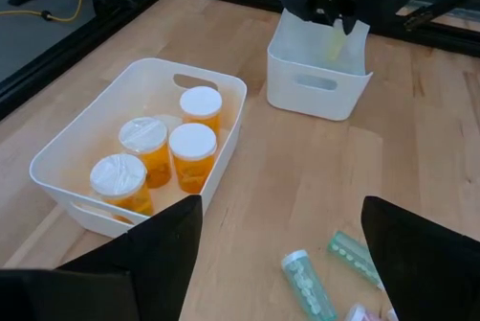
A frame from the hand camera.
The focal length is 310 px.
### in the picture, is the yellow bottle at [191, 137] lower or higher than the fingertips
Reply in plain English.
In the picture, the yellow bottle at [191, 137] appears higher than the fingertips.

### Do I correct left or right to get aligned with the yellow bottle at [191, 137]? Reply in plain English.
From the hand's current position, the yellow bottle at [191, 137] is to the left.

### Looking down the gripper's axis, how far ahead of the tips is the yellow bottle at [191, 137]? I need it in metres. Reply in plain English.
Looking down the gripper's axis, the fingertips are behind the yellow bottle at [191, 137] by 0.20m.

